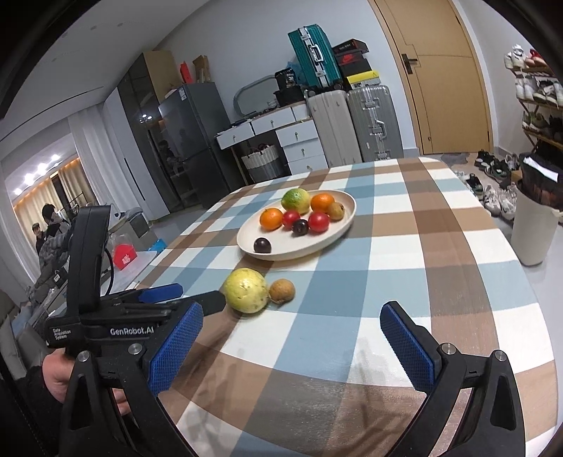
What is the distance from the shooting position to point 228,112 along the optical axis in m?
2.35

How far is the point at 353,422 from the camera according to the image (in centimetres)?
11.1

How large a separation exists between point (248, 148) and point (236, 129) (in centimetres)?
31.2

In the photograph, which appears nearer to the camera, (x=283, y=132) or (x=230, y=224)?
(x=230, y=224)

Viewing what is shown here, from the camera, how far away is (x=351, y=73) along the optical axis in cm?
161.6

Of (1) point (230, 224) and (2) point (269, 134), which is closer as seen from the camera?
(1) point (230, 224)

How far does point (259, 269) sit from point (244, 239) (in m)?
0.08

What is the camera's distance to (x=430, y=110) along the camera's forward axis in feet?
5.91

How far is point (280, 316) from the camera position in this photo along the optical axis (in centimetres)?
22.5

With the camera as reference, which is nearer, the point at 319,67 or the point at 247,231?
the point at 247,231

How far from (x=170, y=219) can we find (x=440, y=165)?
11.746 feet

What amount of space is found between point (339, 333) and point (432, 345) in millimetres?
126

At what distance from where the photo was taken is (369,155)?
1.84 meters

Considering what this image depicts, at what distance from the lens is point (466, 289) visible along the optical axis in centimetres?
16.3

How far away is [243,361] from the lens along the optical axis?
18.8cm

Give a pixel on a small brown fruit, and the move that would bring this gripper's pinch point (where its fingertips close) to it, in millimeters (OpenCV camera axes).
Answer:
(282, 290), offset (-11, 15, 100)

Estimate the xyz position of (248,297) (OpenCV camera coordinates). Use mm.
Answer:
(-45, 57, 218)

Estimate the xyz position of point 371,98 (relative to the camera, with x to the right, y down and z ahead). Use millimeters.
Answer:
(724, -1306, 1534)
